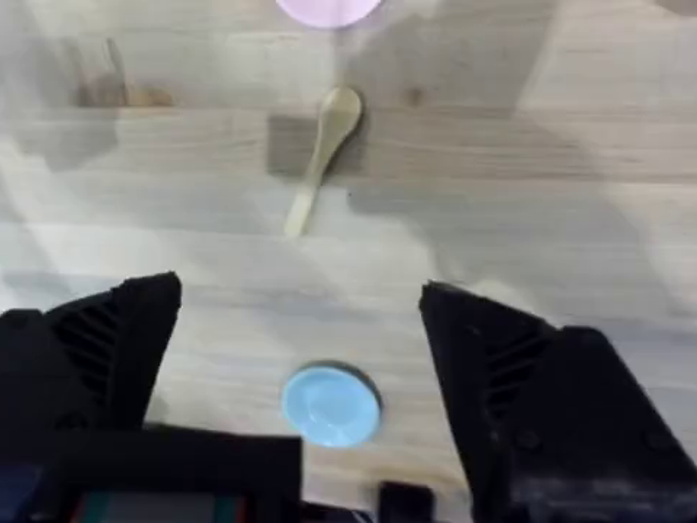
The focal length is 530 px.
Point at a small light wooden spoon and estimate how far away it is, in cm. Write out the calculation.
Pixel: (340, 108)
Opposite edges: (284, 224), (352, 89)
Size in the image = √((352 - 284)² + (224 - 89)²) = 151 px
Physical size ≈ 10.4 cm
Depth = focal length · physical size / size in the image = 530 · 10.4 / 151 = 36.5 cm
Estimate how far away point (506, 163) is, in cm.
33.1
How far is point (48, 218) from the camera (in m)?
0.42
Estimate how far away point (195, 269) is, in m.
0.42
